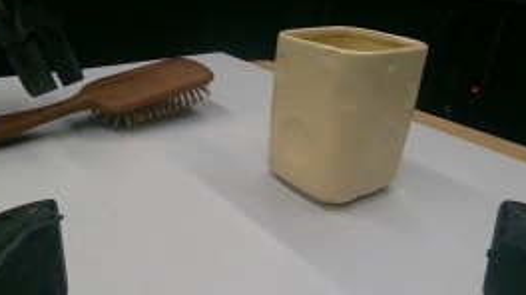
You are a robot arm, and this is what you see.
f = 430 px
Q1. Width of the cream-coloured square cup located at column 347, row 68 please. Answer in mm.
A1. approx. 95 millimeters

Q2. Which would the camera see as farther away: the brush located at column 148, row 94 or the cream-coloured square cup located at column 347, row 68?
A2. the brush

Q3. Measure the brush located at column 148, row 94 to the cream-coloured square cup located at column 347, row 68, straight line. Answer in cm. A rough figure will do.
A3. approx. 21 centimeters

